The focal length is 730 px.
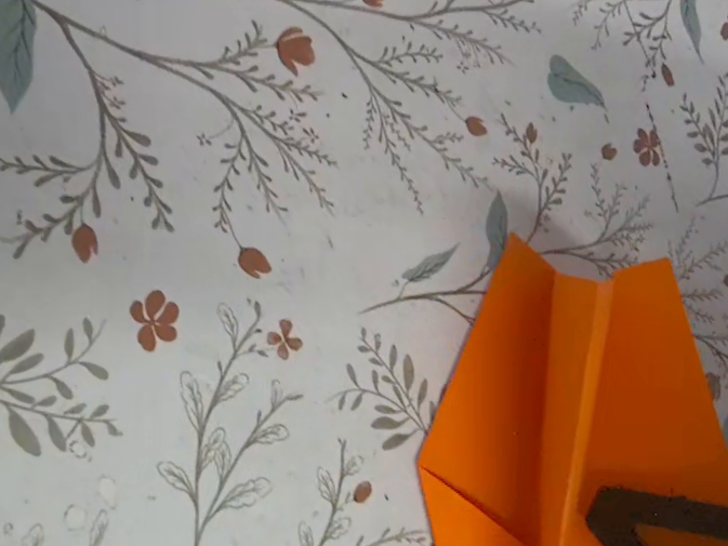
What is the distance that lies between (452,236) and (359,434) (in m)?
0.080

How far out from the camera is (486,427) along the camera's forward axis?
0.279 meters

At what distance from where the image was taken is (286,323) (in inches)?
9.56

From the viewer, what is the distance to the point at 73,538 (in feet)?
0.640

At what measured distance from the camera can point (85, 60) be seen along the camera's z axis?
218 mm

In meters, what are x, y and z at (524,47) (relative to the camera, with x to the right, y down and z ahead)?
(0.060, -0.086, 0.321)

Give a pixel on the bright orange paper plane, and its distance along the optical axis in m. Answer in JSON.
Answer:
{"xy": [555, 470], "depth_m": 0.273}

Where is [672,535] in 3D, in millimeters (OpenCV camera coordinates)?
(100, 84, 271)

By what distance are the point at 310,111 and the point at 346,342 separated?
0.077m

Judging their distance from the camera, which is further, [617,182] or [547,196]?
[617,182]

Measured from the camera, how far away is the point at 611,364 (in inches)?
11.15

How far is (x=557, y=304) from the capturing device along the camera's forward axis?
293 millimetres

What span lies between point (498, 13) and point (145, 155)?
0.538 ft

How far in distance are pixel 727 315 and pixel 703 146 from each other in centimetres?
7.2

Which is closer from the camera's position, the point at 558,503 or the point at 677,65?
the point at 558,503

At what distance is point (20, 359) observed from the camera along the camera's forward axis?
0.194 m

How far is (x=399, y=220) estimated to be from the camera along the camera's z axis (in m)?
0.275

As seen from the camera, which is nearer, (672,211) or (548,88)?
(548,88)
